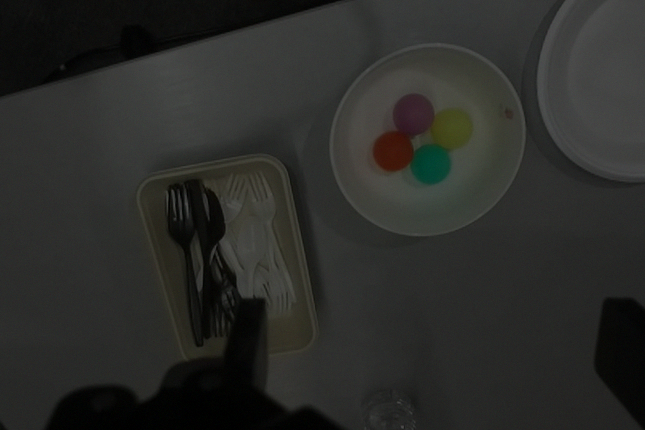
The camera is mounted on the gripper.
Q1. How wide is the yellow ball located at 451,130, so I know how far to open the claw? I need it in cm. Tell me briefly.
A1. Close to 3.9 centimeters.

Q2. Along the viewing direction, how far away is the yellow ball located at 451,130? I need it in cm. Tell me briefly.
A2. I'd say 58.6 centimeters.

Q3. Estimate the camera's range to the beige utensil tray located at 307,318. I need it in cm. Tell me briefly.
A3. Looks like 67.9 centimeters.

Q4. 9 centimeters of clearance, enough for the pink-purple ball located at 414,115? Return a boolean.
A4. true

